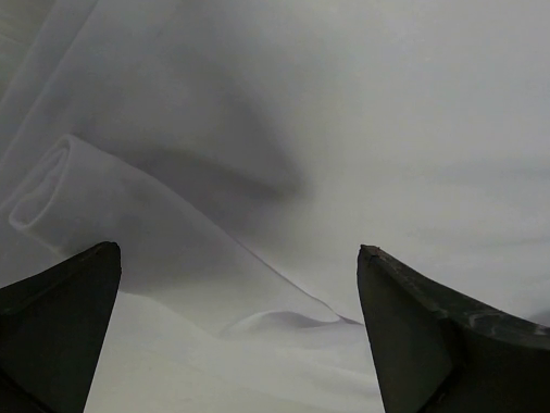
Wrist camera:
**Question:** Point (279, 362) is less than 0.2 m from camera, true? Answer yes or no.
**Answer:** no

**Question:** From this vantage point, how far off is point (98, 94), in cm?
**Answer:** approx. 13.4 cm

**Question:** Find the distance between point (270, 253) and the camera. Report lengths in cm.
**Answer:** approx. 20.4 cm

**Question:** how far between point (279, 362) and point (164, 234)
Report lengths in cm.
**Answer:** approx. 12.7 cm

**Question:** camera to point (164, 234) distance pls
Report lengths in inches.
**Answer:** approx. 6.5 in

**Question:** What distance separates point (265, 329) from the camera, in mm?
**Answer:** approx. 226 mm

